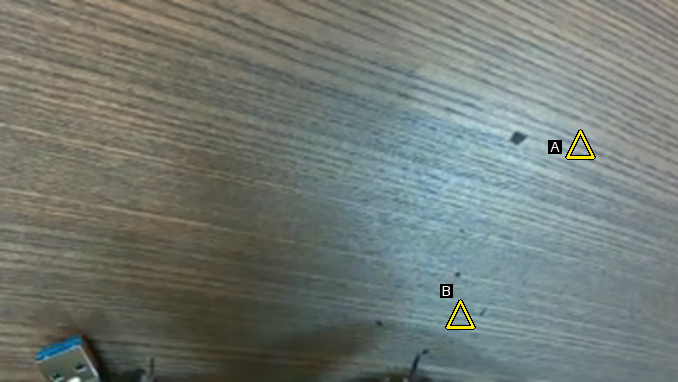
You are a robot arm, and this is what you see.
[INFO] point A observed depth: 0.245 m.
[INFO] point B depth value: 0.240 m.
